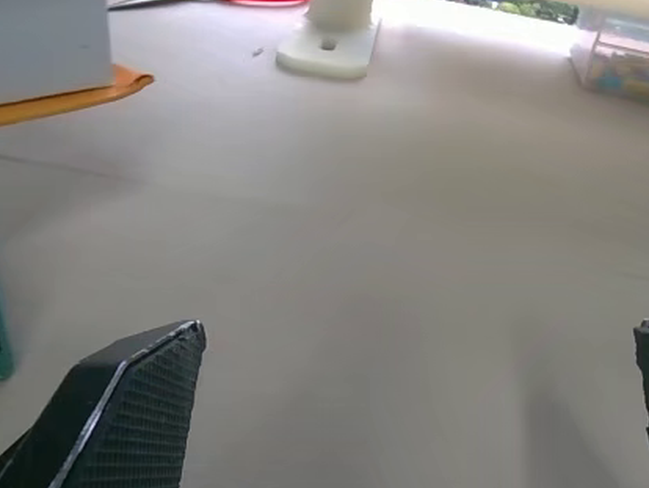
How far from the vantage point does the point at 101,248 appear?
0.533ft

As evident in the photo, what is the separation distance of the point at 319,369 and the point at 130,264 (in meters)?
0.057

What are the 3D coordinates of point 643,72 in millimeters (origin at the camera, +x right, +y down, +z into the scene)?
(189, -101, 363)

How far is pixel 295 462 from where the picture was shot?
114 millimetres

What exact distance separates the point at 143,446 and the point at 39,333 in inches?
2.78

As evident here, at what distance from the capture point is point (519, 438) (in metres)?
0.124

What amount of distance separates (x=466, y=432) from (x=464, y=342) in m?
0.028

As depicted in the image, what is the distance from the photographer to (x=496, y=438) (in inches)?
4.86

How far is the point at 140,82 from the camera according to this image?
0.179 m

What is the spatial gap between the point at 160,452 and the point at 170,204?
4.53 inches

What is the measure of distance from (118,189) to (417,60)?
238mm

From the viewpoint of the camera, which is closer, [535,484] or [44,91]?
[535,484]

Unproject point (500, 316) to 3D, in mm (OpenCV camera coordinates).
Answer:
(45, 19, 158)

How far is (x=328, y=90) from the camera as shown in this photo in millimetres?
304

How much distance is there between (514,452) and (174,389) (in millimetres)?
71

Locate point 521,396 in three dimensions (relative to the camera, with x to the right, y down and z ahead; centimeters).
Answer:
(4.3, 3.4, 13.4)

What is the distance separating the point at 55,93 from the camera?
0.161 metres

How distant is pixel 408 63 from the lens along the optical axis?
36.4 centimetres

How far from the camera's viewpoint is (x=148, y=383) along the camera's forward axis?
79mm
